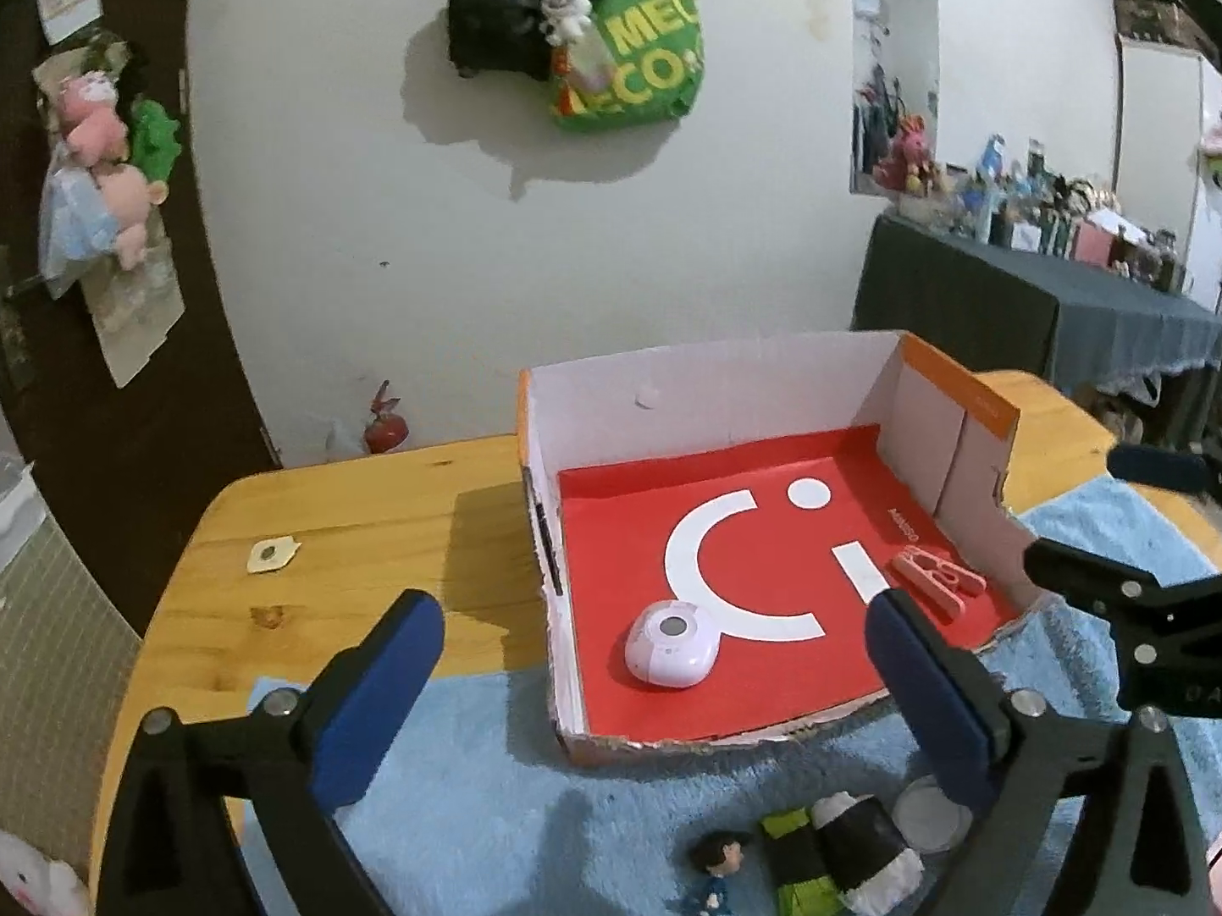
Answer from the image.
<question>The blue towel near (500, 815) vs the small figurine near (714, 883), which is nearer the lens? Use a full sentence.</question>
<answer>Between the blue towel near (500, 815) and the small figurine near (714, 883), the lens is nearest to the small figurine.</answer>
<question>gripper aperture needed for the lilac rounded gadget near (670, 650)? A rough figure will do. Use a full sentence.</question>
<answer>The physical width of the lilac rounded gadget near (670, 650) comes out to 5 cm.</answer>
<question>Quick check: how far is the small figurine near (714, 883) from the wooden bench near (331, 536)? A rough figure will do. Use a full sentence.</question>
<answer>The small figurine near (714, 883) and the wooden bench near (331, 536) sit about 36 cm from each other.</answer>
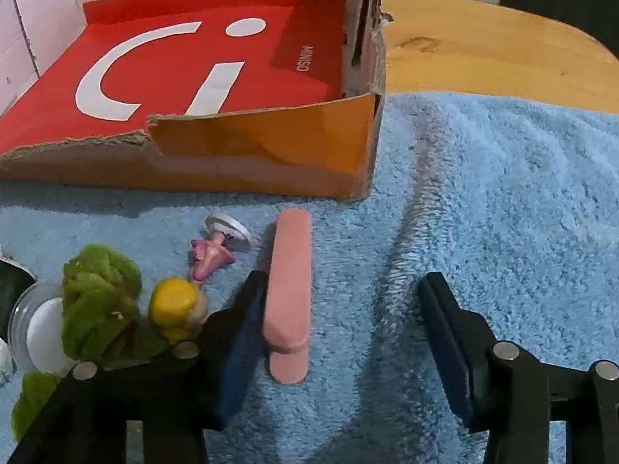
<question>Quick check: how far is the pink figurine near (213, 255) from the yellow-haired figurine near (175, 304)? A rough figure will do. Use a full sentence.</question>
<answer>The pink figurine near (213, 255) and the yellow-haired figurine near (175, 304) sit about 2 cm from each other.</answer>
